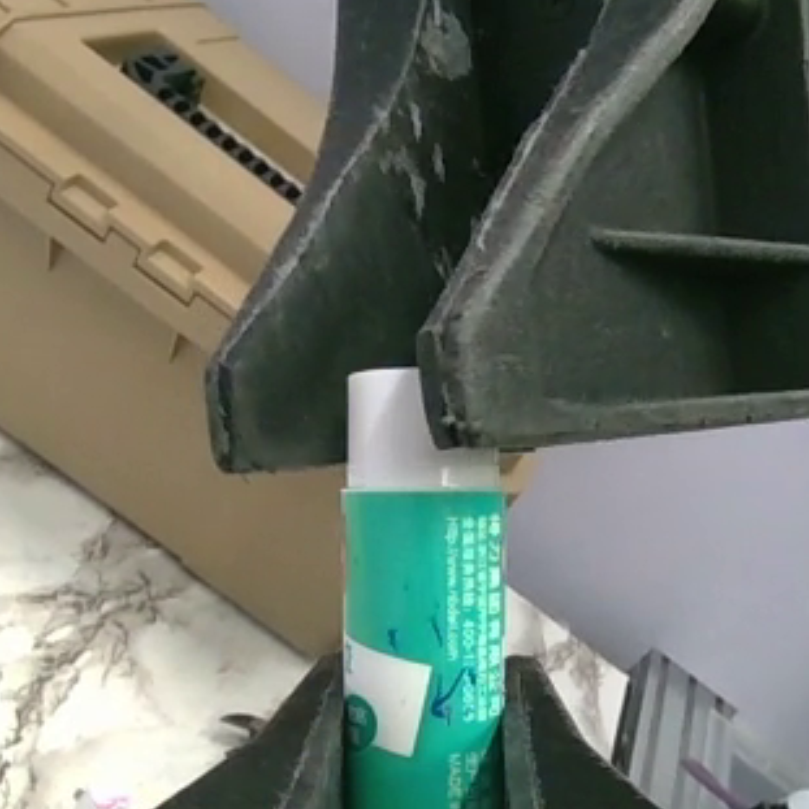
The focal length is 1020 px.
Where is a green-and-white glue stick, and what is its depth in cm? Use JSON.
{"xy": [422, 505], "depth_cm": 11.3}
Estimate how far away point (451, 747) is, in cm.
11.5
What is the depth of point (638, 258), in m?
0.130
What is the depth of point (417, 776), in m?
0.115
